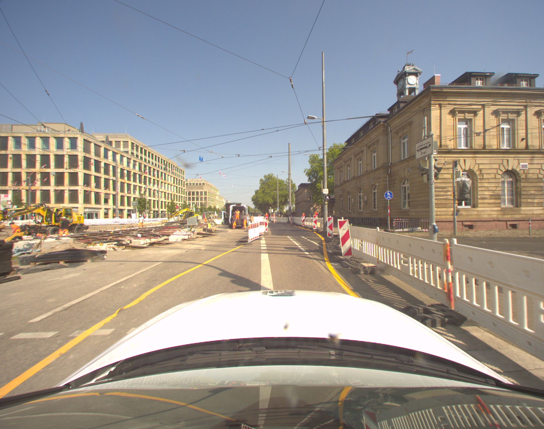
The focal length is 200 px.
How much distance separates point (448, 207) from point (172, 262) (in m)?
18.1

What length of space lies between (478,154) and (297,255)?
17.2 m

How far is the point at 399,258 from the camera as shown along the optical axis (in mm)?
4121

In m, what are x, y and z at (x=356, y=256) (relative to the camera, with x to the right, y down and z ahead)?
(2.70, 1.42, 6.81)

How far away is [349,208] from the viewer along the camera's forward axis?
29200mm

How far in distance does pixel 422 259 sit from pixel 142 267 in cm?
678

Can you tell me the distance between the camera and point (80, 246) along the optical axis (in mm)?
8437

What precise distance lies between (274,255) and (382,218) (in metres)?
16.8

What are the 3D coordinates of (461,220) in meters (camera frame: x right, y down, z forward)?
(13.51, 0.48, 14.81)

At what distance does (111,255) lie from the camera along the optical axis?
24.6ft

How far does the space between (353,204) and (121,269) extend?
2577 centimetres

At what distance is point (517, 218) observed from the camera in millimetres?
14972

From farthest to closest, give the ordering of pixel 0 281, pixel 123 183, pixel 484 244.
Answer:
pixel 123 183 → pixel 484 244 → pixel 0 281

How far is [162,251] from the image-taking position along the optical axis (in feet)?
27.1

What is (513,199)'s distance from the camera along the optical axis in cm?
1543

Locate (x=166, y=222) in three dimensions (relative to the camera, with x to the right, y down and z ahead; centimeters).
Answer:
(-2333, 195, 4334)

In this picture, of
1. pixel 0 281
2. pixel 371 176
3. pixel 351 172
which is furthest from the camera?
pixel 351 172

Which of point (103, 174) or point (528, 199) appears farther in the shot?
point (103, 174)

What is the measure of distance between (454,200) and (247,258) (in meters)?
16.4

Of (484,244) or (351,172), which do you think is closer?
(484,244)

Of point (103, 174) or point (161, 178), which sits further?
point (161, 178)

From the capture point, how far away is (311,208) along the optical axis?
6329cm

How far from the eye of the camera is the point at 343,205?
99.6ft
